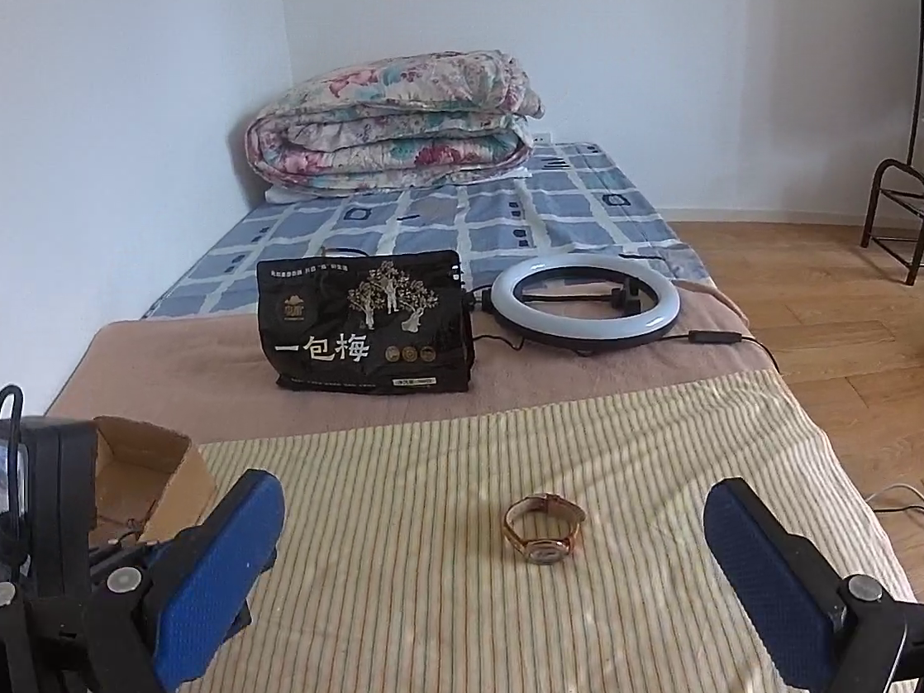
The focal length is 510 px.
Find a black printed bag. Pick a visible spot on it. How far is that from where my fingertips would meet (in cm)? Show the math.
Where the fingertips would meet: at (492, 466), depth ≈ 12.9 cm
Black printed bag: at (359, 324), depth ≈ 53.4 cm
Ahead = object depth - fingertip depth = 53.4 - 12.9 = 40.5 cm
Right of the fingertips ≈ -13.9 cm
Down from the fingertips ≈ -3.9 cm
Distance = sqrt(ahead^2 + right^2 + down^2) = sqrt(40.5^2 + (-13.9)^2 + (-3.9)^2) = 43.0 cm
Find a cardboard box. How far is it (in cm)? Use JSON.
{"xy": [152, 477], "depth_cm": 42.8}
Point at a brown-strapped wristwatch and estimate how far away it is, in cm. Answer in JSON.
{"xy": [542, 552], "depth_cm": 35.7}
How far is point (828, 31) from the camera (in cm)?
135.8
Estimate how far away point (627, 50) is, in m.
1.474
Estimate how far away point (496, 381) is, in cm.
56.0
